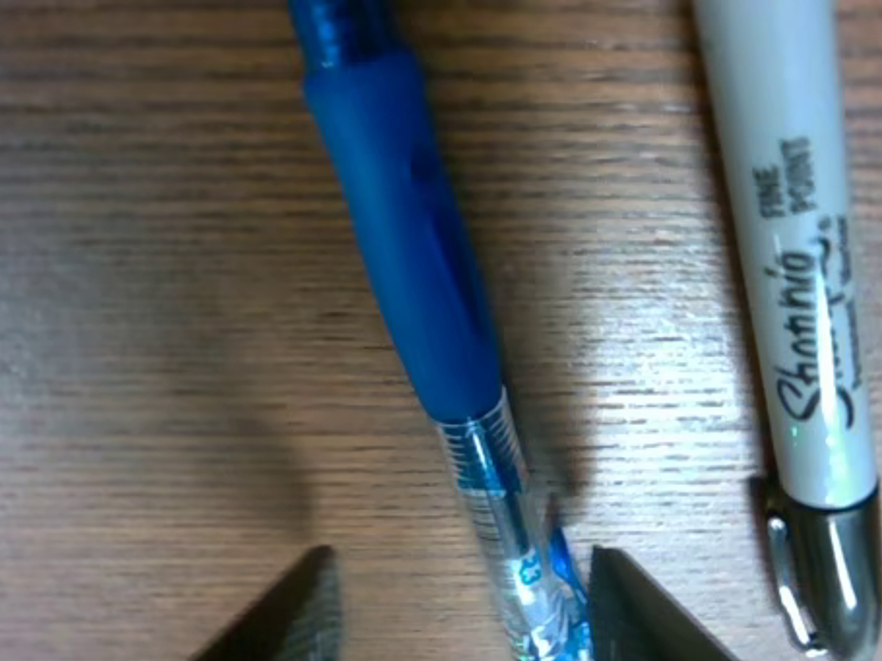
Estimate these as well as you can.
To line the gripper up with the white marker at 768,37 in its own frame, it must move 0.07 m up.
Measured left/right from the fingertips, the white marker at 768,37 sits 0.03 m to the right.
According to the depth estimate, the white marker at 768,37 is 0.06 m from the camera.
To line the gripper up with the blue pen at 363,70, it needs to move 0.01 m to the left.
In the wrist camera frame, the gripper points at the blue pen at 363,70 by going up.
